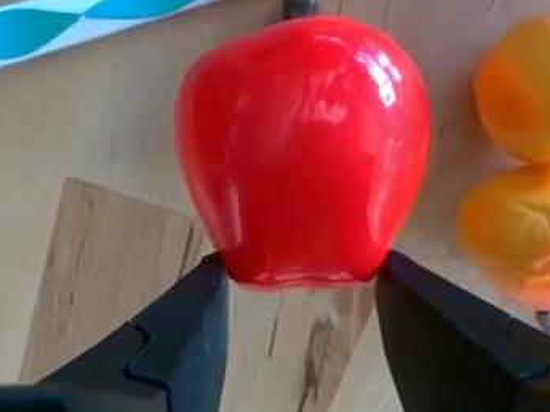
Please compare the red apple at (302, 144) and the surface at (58, 392) and say which is nearer to the camera. -> Between the red apple at (302, 144) and the surface at (58, 392), the one that comes first in depth is the surface at (58, 392).
Range to the knife at (123, 2) (inches)? -> The camera sees the knife at (123, 2) at a depth of 4.4 inches.
Compute the depth of the surface at (381, 285) in camera coordinates. Give it in inches. -> From the lens, the surface at (381, 285) is about 4.0 inches away.
